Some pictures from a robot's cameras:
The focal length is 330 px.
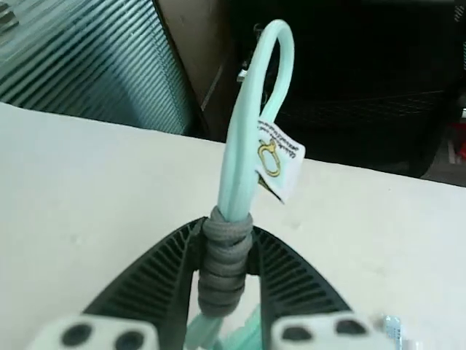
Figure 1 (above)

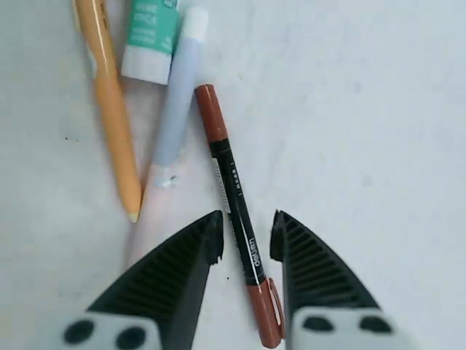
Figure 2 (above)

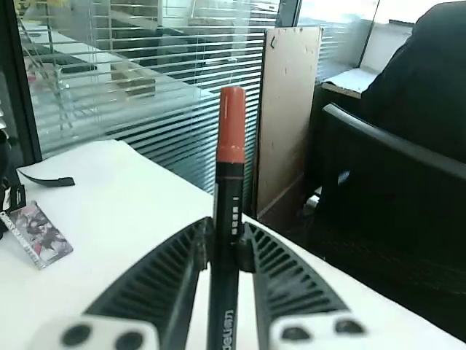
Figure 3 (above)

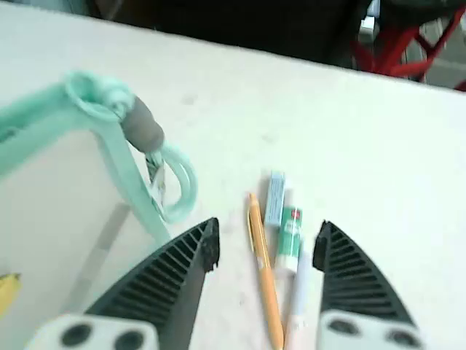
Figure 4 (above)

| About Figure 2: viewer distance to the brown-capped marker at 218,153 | 15.6 cm |
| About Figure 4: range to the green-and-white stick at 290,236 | 29.5 cm |
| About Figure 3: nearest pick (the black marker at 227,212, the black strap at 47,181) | the black marker |
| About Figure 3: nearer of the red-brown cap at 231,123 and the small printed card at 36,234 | the red-brown cap |
